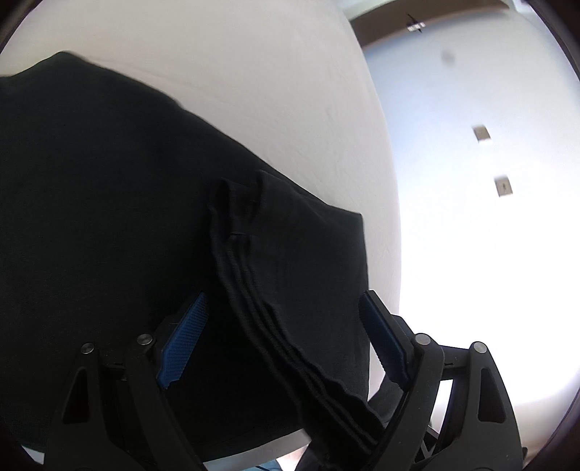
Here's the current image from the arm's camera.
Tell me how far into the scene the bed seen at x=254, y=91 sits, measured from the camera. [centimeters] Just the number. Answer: 21.9
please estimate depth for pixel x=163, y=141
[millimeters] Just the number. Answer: 127
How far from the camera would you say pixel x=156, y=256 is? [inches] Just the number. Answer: 4.6
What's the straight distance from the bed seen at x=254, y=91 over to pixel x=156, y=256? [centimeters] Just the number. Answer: 21.3
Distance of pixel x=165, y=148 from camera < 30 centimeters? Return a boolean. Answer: true
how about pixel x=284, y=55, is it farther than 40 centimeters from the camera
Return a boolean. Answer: false
